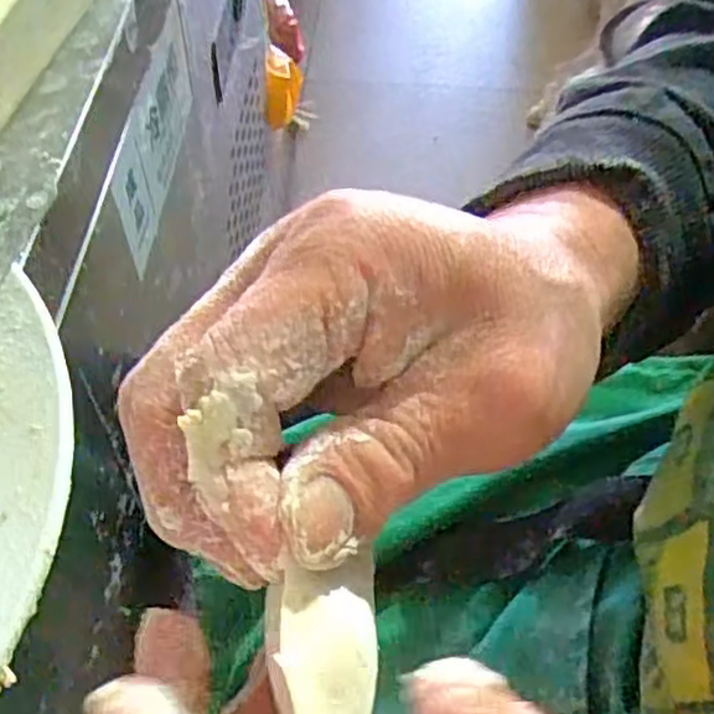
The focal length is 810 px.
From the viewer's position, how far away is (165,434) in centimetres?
17.7

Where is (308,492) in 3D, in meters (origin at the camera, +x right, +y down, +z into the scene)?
(-0.010, 0.027, 0.162)

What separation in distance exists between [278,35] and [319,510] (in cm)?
120.0

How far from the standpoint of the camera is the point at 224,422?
159 millimetres

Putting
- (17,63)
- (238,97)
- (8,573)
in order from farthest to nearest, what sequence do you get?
(238,97) > (17,63) > (8,573)

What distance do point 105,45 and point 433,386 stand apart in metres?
0.339

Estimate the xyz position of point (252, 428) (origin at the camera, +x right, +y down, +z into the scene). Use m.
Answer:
(-0.021, 0.014, 0.162)

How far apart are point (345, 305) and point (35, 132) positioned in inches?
11.12

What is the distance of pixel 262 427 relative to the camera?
0.536ft

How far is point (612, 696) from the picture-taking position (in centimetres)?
29.9

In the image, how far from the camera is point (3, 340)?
28.1 cm

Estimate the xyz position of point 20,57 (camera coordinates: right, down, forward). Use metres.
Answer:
(-0.165, -0.147, 0.389)

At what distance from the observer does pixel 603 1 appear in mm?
1872

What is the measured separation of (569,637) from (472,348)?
195mm

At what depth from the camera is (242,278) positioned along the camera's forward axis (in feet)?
0.615

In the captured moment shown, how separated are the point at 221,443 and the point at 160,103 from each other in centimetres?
43.9

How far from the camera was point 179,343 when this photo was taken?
7.17 inches

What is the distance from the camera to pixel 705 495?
22.2 cm

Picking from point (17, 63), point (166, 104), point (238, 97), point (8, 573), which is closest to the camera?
point (8, 573)

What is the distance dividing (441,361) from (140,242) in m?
0.388

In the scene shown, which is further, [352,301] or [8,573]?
[8,573]

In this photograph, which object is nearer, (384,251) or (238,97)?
(384,251)

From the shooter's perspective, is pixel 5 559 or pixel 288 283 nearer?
pixel 288 283
